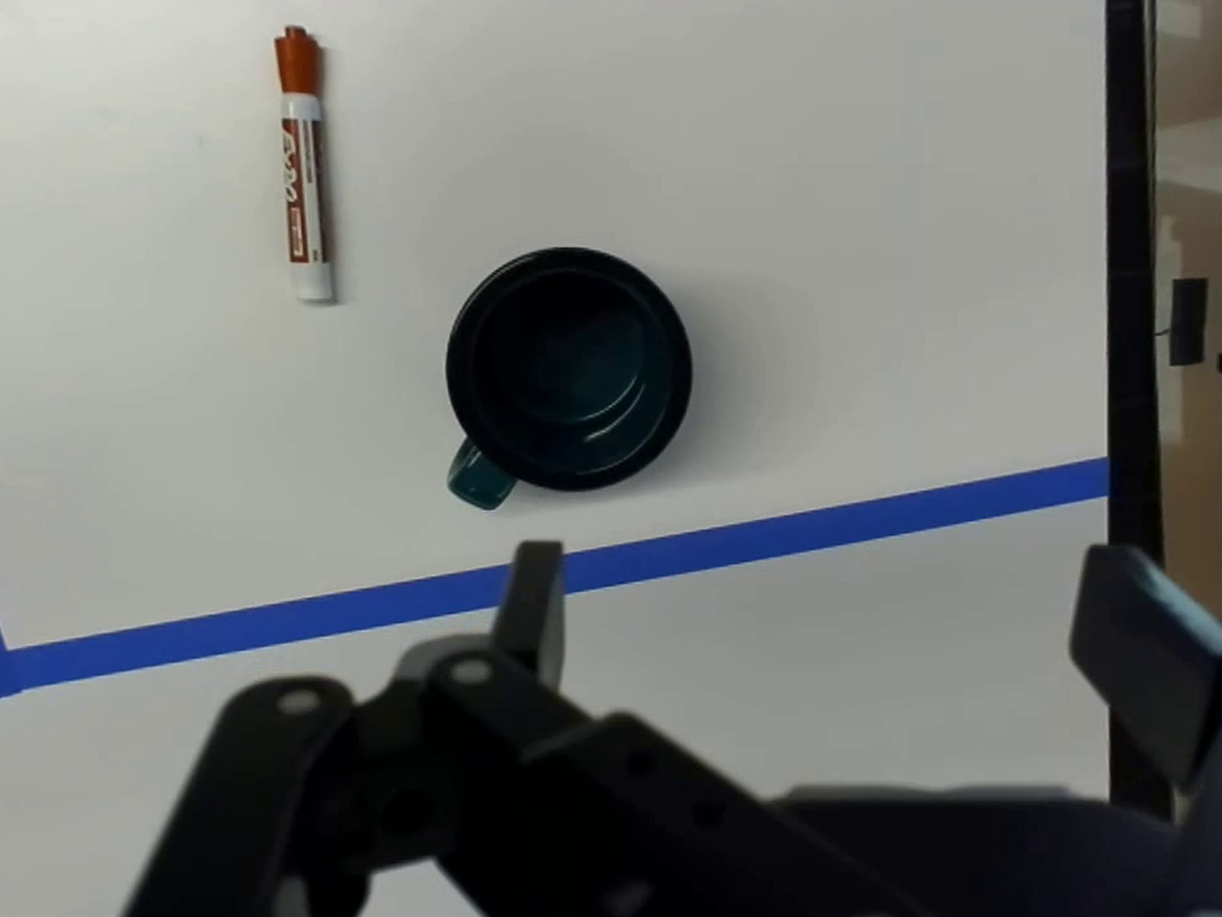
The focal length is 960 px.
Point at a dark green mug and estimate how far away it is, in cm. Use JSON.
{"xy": [568, 370], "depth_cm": 48.1}
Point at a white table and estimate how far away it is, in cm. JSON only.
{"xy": [905, 259], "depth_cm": 49.5}
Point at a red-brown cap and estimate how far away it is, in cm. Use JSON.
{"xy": [298, 62], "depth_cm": 42.7}
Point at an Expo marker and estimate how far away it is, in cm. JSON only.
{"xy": [304, 180], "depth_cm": 43.9}
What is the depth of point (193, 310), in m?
0.461
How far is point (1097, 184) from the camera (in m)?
0.494
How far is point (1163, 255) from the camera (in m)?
1.285
